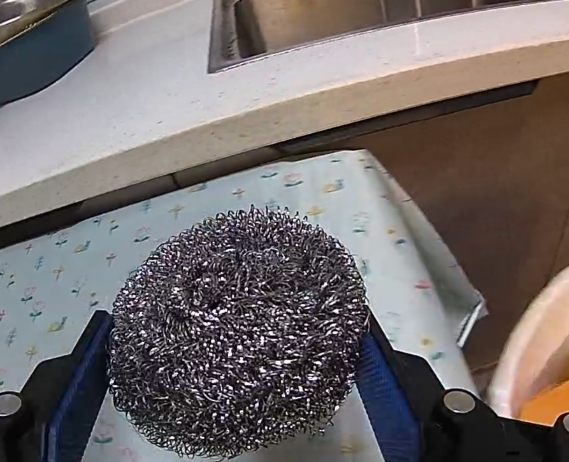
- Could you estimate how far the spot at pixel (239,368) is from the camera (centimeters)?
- 9 centimeters
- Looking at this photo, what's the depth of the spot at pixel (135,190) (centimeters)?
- 44 centimeters
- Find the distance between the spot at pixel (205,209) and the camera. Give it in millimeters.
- 398 millimeters
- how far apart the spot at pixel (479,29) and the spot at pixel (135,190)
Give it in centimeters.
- 41 centimeters
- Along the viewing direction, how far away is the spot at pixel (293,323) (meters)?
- 0.10 meters
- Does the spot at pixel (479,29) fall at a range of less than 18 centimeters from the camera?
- no
